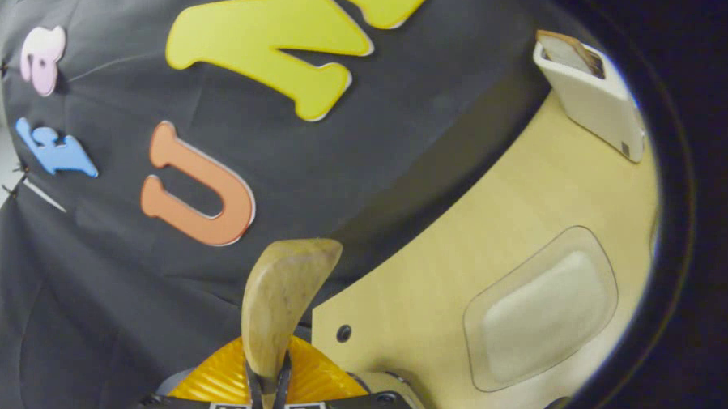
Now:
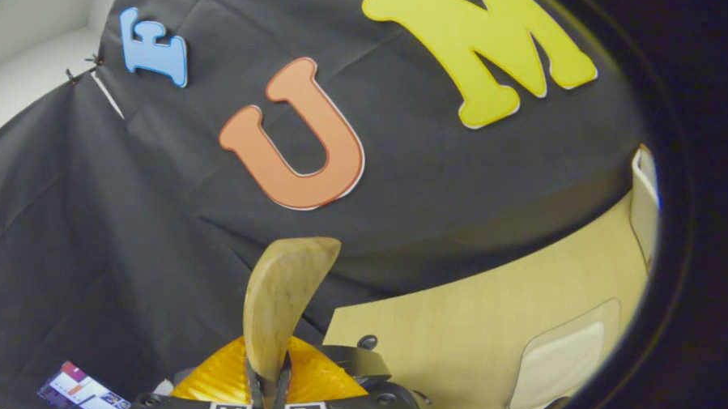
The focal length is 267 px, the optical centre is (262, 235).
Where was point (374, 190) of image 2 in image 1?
[272, 208]
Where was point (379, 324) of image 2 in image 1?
[349, 312]
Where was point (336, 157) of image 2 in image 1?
[228, 194]
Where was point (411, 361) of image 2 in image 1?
[383, 341]
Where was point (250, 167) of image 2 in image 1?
[176, 223]
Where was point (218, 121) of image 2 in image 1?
[135, 197]
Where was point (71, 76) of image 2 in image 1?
[9, 190]
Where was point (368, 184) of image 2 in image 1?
[264, 206]
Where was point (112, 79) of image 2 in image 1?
[43, 183]
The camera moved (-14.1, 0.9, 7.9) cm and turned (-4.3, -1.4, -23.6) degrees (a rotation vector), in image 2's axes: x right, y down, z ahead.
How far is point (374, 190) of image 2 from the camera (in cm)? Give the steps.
In image 1: (272, 208)
Lens distortion: too large to triangulate
Estimated depth: about 48.0 cm
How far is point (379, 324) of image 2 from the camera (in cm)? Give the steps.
In image 1: (349, 312)
Lens distortion: too large to triangulate
Estimated depth: about 57.1 cm
